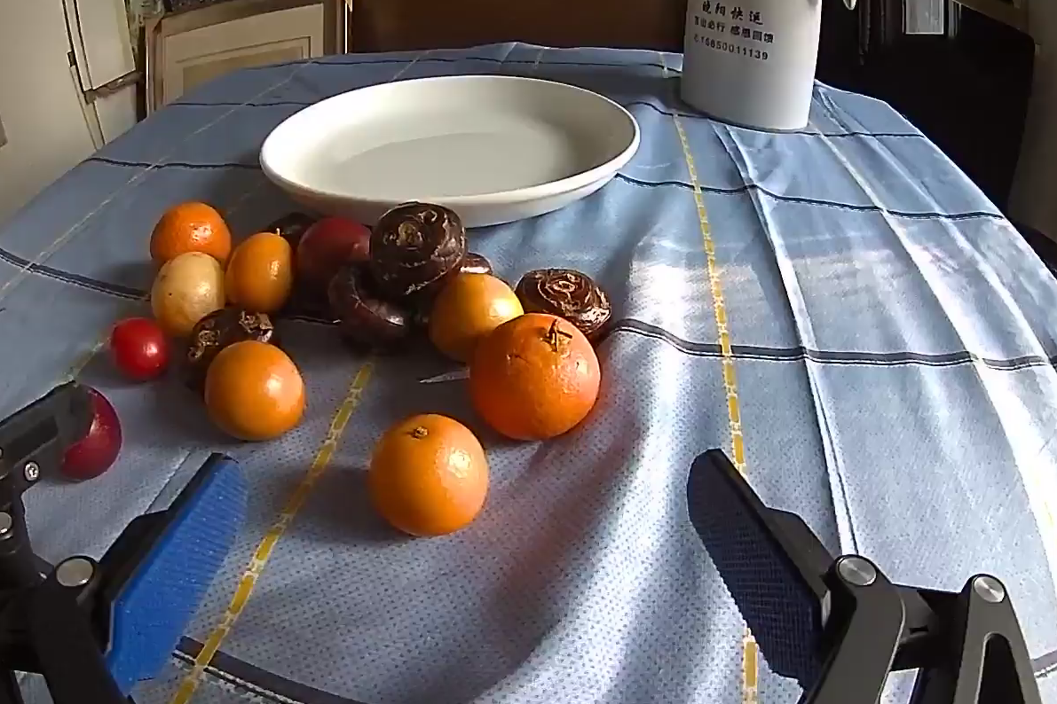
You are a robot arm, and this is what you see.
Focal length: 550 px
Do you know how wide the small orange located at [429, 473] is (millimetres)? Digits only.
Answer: 35
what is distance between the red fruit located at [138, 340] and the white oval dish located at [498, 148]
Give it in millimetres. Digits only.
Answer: 283
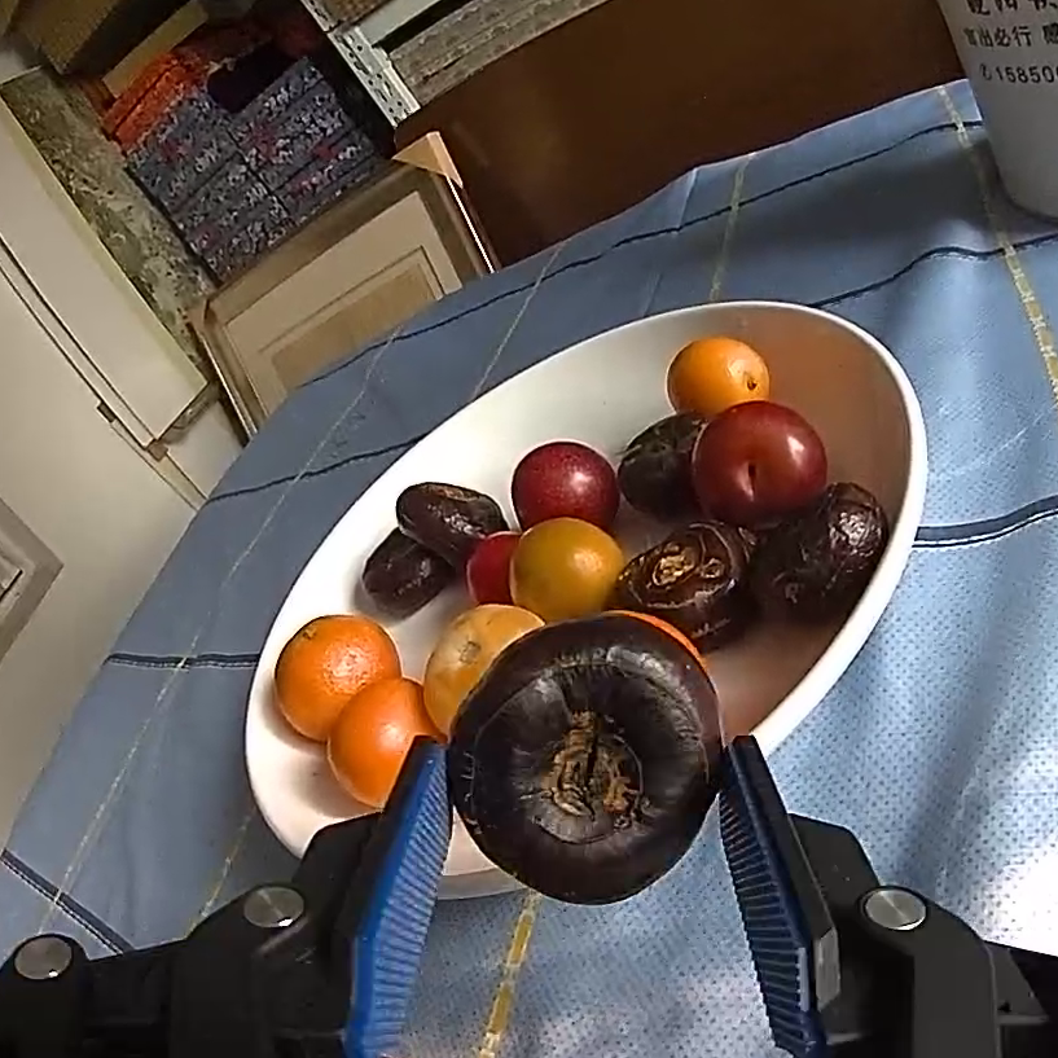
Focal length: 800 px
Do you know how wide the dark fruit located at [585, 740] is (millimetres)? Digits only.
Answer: 40
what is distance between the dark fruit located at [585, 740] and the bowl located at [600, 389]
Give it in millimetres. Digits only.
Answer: 253
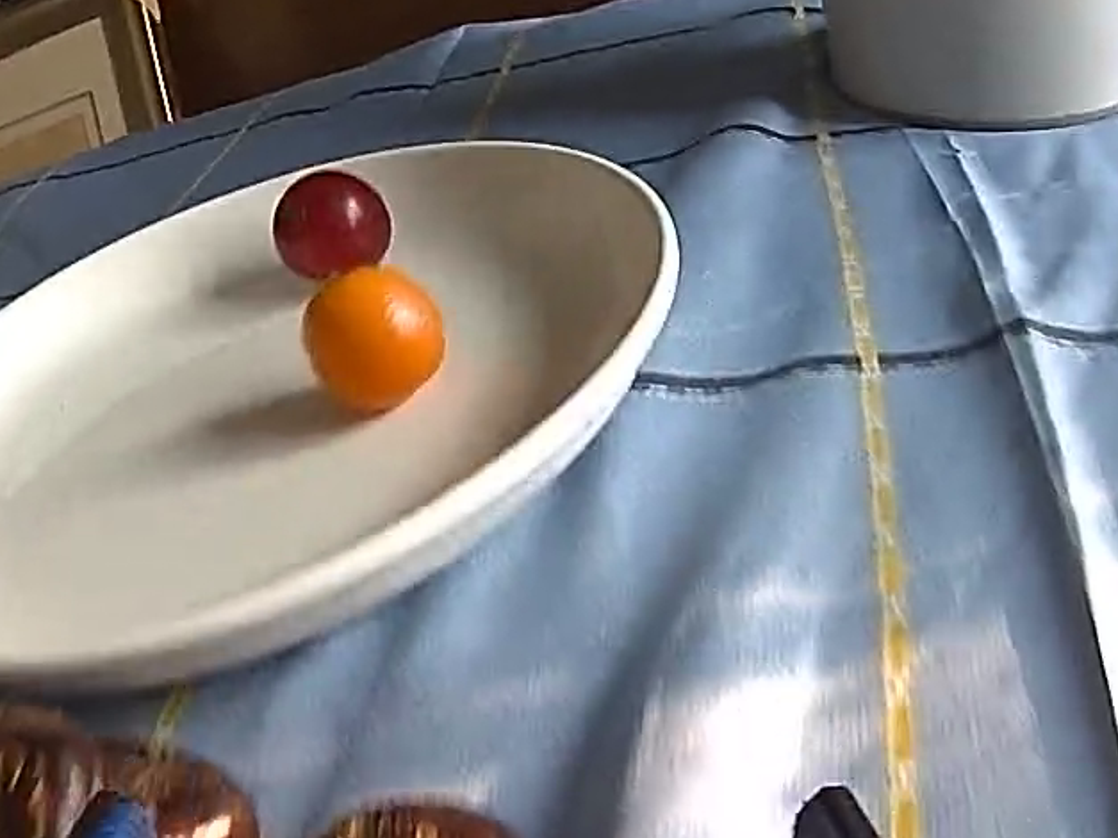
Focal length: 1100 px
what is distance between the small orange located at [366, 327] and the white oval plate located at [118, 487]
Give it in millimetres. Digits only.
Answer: 91
